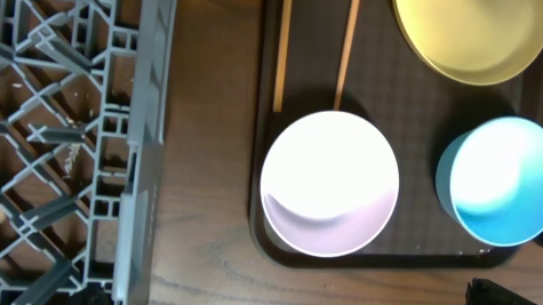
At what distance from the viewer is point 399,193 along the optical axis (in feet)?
1.201

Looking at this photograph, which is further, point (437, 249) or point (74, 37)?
point (437, 249)

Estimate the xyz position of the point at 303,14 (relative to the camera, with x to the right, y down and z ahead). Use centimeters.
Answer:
(2.9, -12.5, 34.1)

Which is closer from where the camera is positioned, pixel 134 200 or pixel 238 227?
pixel 134 200

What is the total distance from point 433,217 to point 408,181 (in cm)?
4.9

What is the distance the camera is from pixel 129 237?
0.219m

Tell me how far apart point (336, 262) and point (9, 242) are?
0.281 metres

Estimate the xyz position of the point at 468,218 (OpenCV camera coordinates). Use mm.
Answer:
(202, 68, 371)

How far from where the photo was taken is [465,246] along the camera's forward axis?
38.4cm

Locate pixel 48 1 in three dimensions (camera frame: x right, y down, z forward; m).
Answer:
(-0.171, -0.115, 0.294)

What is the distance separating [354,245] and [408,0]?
240 mm

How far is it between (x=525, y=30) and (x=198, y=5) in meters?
0.330

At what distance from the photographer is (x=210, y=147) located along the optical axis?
1.081ft

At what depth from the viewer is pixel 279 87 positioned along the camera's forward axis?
0.336m

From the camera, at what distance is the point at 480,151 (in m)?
0.372

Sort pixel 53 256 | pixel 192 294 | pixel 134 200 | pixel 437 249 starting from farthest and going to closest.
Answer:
1. pixel 437 249
2. pixel 192 294
3. pixel 53 256
4. pixel 134 200

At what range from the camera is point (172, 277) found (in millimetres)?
326

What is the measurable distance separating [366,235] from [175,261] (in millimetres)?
168

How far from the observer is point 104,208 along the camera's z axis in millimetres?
304

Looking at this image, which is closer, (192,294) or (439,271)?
(192,294)

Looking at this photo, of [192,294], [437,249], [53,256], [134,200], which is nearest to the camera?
[134,200]

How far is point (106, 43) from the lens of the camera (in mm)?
298

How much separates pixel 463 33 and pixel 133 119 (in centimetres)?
33.1
